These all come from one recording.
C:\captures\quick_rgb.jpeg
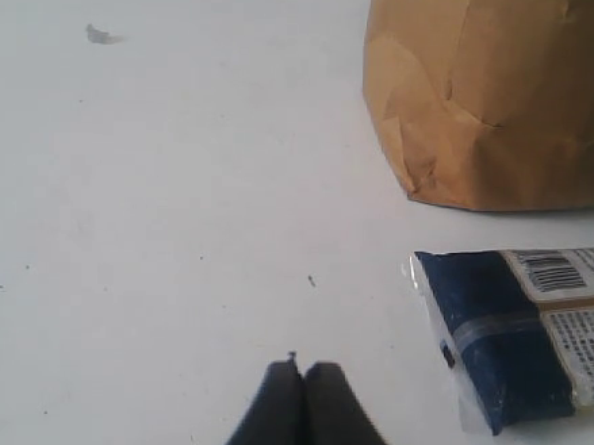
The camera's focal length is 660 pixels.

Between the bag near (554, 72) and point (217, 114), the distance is 21.4 centimetres.
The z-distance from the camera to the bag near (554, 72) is 29.8 centimetres.
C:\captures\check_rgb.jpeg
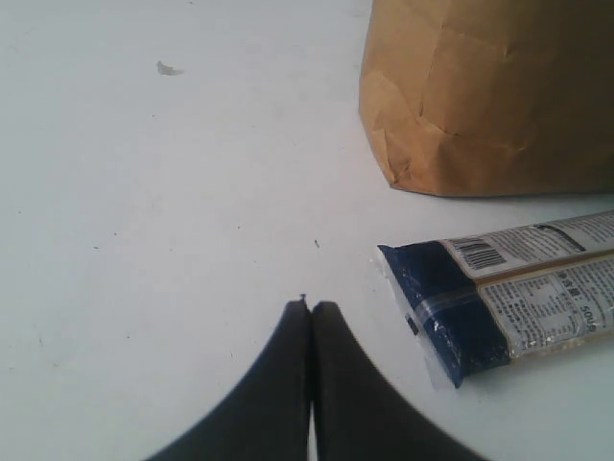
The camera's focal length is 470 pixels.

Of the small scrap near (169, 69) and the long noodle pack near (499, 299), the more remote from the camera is the small scrap.
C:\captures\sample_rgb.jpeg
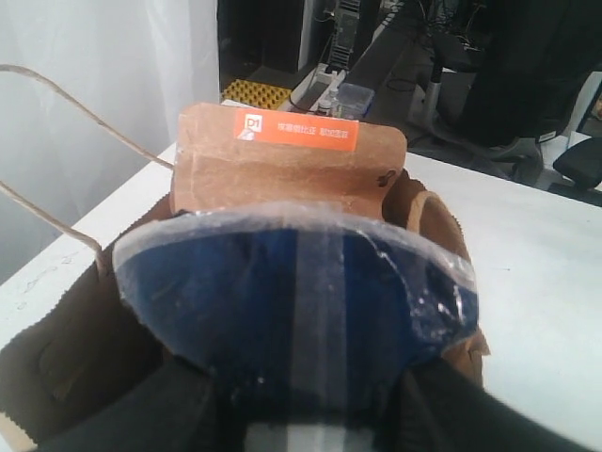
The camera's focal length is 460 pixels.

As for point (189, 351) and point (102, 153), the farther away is point (102, 153).
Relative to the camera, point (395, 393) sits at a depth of 7.4 centimetres.
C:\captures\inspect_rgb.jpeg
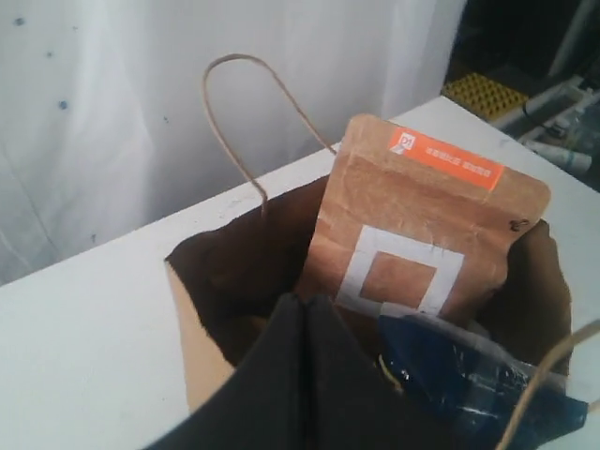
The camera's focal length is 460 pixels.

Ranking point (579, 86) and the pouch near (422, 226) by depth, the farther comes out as point (579, 86).
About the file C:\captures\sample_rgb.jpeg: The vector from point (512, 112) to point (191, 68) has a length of 112.9 centimetres.
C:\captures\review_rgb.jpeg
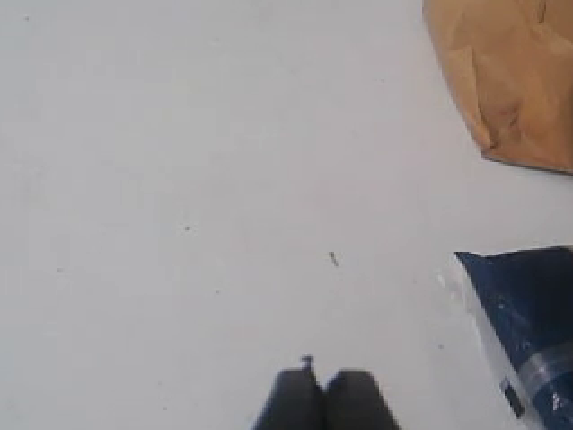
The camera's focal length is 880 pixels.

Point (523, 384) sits 27.7 centimetres from the camera.
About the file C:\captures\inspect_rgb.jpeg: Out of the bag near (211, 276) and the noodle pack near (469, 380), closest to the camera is the noodle pack.
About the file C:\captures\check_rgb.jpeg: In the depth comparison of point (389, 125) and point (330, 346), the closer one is point (330, 346).
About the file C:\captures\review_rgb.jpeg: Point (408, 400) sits 28.1 centimetres from the camera.
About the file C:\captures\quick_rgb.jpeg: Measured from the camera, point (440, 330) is 29.5 centimetres away.
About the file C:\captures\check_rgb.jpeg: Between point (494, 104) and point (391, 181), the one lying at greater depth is point (391, 181).
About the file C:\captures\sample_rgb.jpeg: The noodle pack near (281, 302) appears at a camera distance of 8.4 centimetres.
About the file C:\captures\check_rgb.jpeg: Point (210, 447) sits 6.1 centimetres from the camera.
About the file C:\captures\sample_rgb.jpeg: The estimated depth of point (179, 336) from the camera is 8.4 centimetres.
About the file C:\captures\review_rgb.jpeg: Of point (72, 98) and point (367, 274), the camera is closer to point (367, 274).
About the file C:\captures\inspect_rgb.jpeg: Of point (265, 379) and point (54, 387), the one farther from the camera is point (54, 387).
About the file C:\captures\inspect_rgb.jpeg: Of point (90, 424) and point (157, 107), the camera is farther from point (157, 107).
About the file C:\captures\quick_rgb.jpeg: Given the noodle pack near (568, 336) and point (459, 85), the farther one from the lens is point (459, 85).
